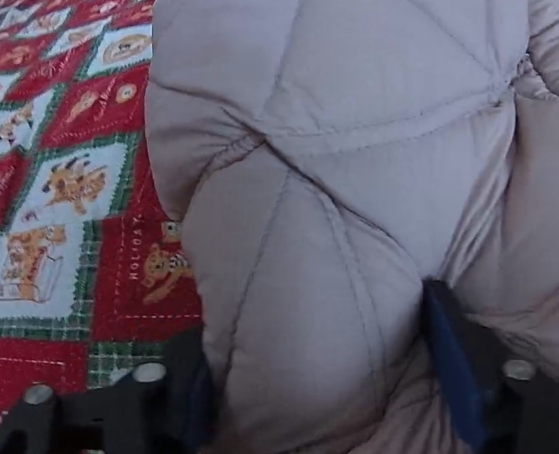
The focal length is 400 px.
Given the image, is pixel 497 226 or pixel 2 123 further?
pixel 2 123

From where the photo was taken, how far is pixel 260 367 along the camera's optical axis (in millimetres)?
95

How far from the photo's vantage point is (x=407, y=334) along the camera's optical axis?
0.345ft

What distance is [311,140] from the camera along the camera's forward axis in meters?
0.108

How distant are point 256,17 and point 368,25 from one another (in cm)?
3.5

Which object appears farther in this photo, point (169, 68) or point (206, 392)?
point (169, 68)

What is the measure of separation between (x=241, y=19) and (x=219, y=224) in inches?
2.47

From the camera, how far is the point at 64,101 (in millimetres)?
303

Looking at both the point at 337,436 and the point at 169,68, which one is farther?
the point at 169,68

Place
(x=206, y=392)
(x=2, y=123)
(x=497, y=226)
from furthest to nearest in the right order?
(x=2, y=123) > (x=497, y=226) > (x=206, y=392)

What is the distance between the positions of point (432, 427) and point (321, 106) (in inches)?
3.68

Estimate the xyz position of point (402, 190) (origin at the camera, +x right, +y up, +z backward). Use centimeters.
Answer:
(3.5, 1.0, -11.0)

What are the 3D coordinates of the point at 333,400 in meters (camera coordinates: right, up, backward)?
(0.013, -0.044, -0.095)

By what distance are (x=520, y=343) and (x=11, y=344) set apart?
217 mm

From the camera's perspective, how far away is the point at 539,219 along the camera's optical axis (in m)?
0.103

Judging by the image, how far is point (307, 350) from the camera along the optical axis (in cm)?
9.6

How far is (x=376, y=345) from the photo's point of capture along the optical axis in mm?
100

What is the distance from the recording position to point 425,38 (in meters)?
0.112

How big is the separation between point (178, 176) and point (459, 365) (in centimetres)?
9.5

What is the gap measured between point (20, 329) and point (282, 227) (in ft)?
0.525

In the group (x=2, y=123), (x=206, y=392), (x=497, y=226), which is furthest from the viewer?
(x=2, y=123)

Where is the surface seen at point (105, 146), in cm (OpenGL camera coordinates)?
(-12.2, 5.3, -25.7)

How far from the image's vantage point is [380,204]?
0.108 metres
